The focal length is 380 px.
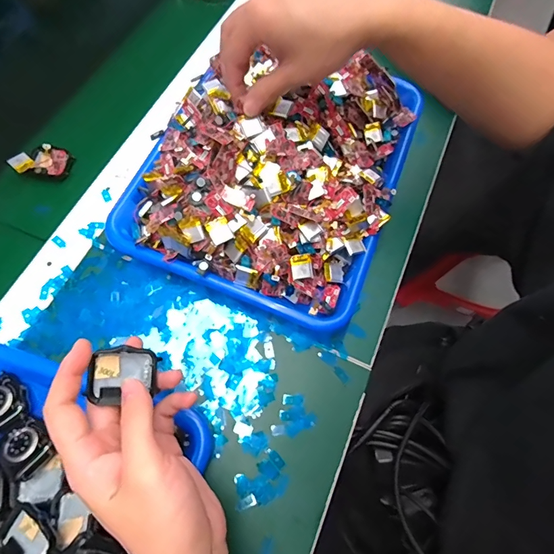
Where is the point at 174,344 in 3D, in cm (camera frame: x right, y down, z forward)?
(-9.5, 6.3, 35.1)

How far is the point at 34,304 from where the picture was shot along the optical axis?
35.3 centimetres

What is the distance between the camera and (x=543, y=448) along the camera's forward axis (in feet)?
0.937

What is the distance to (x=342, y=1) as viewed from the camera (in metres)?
0.268

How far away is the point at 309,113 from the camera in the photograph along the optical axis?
0.374 meters

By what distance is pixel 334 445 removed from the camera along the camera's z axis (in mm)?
329

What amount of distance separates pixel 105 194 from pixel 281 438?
0.302 metres

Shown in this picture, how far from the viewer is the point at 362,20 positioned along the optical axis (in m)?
0.264

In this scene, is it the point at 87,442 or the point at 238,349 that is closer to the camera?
the point at 87,442

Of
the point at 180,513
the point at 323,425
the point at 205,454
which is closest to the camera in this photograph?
the point at 180,513

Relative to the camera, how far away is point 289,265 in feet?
1.118

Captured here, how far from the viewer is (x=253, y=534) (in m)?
0.301

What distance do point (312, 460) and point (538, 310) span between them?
212 millimetres

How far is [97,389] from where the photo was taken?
0.257 m

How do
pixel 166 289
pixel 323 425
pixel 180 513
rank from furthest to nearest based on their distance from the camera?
pixel 166 289 → pixel 323 425 → pixel 180 513

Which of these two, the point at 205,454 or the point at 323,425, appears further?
the point at 323,425

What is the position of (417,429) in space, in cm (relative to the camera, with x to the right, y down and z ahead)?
(13.6, 14.8, 36.7)

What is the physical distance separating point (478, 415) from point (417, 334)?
0.215m

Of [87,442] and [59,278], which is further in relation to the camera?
[59,278]

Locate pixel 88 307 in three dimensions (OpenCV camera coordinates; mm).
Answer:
(-178, 28, 357)

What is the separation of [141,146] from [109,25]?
3.095ft

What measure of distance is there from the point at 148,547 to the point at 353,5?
0.361m

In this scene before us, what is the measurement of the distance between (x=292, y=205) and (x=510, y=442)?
27.0 centimetres
